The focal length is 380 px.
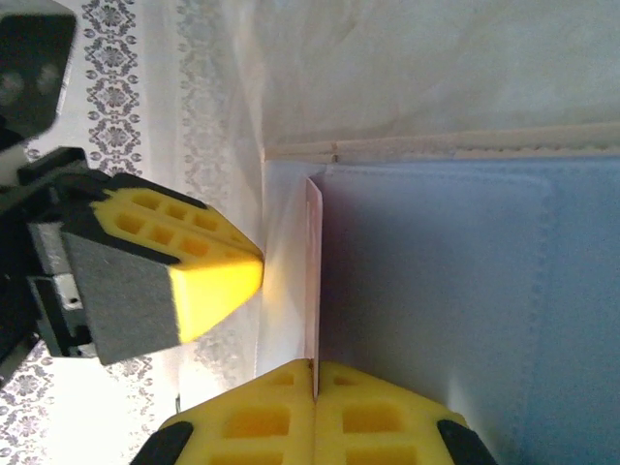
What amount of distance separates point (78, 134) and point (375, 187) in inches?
23.57

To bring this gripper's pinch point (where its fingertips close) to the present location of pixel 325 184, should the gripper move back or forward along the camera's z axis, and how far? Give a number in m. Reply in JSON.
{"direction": "forward", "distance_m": 0.018}

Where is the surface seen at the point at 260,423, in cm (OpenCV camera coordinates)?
(-0.9, 3.5, 7.1)

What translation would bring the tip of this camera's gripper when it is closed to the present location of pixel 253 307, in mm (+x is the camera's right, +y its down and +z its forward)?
(-31, 2, 109)

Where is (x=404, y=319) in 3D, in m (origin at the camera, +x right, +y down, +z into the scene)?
(0.020, 0.018, 0.082)

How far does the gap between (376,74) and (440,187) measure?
0.040 m

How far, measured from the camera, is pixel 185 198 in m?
0.165

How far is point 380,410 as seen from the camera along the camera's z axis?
2.79 inches

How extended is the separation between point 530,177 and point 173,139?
0.484 meters

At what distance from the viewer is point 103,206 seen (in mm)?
136

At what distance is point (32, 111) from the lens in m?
0.124

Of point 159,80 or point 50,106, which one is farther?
point 159,80

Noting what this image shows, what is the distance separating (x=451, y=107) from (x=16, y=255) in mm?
135

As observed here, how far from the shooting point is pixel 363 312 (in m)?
0.095

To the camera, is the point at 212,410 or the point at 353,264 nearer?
the point at 212,410

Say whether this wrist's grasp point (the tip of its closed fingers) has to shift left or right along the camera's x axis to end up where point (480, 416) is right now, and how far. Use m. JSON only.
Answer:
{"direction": "right", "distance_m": 0.030}

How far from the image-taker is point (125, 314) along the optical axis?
0.433 ft

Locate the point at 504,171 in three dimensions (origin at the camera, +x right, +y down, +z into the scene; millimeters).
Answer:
(32, -11, 62)

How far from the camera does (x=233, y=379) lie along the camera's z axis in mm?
253

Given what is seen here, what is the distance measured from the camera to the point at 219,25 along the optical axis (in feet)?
0.787

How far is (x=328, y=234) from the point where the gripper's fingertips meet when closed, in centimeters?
3.9

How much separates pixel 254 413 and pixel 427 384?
3.5 cm

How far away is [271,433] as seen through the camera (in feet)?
0.231

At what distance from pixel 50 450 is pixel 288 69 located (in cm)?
66.4

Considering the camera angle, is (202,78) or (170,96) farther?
(170,96)

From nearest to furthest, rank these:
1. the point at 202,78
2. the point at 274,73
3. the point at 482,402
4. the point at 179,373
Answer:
the point at 482,402 → the point at 274,73 → the point at 202,78 → the point at 179,373

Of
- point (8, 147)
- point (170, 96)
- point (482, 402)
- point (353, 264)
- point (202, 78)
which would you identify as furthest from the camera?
point (170, 96)
